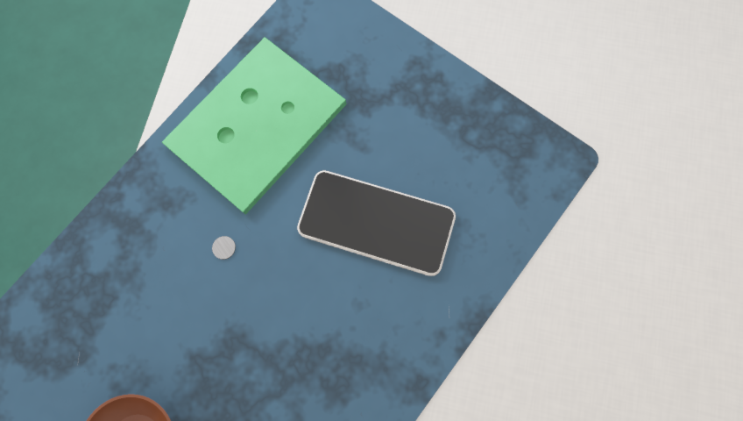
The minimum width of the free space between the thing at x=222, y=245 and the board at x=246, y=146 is 3 cm.
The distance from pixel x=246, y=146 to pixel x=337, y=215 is 12 cm.
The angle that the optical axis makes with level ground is 76°.
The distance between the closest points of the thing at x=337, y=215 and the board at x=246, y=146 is 3 cm.
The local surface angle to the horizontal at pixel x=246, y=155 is 0°.
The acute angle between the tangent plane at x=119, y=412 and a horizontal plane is 39°.
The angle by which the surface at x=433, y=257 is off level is 0°.
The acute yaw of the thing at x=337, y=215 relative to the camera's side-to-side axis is 17°.
